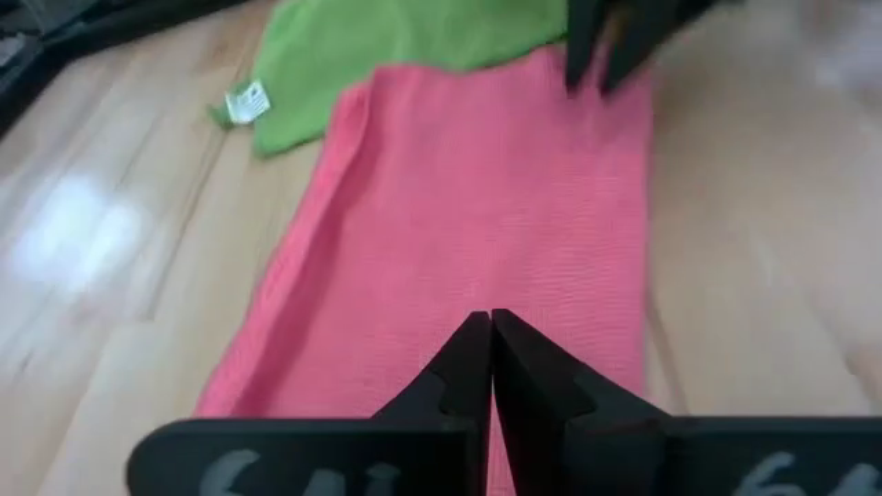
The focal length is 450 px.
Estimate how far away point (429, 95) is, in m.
0.224
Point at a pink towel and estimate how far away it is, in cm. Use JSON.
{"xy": [473, 212], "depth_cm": 17.8}
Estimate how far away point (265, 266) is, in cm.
19.3
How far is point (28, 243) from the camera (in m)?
0.264
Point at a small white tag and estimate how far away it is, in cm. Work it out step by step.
Location: (245, 104)
Endpoints: (229, 112), (267, 95)
Apparent size = √((267 - 229)² + (112 - 95)²) = 42 px
Real size ≈ 2.5 cm
Distance = focal length × real size / apparent size = 450 × 2.5 / 42 = 26.8 cm
